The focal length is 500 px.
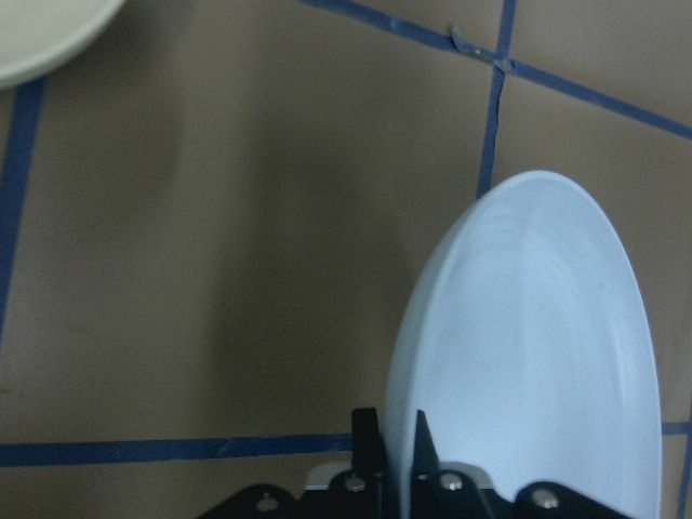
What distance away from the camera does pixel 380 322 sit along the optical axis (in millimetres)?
287

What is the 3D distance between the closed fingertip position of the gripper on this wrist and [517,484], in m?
0.079

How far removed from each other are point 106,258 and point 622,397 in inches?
9.79

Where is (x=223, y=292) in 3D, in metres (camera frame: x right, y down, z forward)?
(-0.063, 0.015, 0.250)

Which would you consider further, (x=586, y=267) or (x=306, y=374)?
(x=306, y=374)

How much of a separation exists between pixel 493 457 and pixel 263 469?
12.3 centimetres

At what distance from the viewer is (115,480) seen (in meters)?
0.232

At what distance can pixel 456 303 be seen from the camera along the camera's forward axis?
0.186 m

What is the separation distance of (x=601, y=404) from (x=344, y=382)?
0.423ft

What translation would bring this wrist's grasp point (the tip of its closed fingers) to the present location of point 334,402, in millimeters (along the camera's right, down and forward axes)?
(-20, 21, 117)

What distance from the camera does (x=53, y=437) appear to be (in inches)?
8.71

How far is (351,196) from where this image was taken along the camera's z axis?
277 mm

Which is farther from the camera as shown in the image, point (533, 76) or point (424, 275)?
point (533, 76)

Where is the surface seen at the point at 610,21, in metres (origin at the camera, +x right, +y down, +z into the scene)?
(0.185, -0.170, 0.353)

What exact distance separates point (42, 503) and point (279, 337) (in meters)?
0.127

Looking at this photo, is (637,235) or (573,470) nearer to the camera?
(573,470)

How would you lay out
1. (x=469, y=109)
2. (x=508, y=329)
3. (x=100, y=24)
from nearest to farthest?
(x=100, y=24) < (x=508, y=329) < (x=469, y=109)

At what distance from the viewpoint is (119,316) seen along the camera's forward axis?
231 millimetres

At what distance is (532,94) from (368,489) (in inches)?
11.49

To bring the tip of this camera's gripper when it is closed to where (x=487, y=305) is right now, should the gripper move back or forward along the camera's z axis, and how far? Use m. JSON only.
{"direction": "forward", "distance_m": 0.036}

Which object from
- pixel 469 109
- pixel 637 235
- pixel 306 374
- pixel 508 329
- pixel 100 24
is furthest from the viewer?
pixel 637 235

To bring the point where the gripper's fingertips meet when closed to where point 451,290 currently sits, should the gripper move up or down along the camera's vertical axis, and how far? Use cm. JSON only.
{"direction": "up", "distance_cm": 4.7}

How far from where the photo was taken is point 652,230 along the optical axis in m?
0.381

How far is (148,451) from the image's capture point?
23.8cm

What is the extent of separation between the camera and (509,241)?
0.195m

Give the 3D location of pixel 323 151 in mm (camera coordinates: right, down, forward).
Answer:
(-13, -59, 269)

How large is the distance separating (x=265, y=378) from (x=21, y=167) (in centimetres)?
14.8
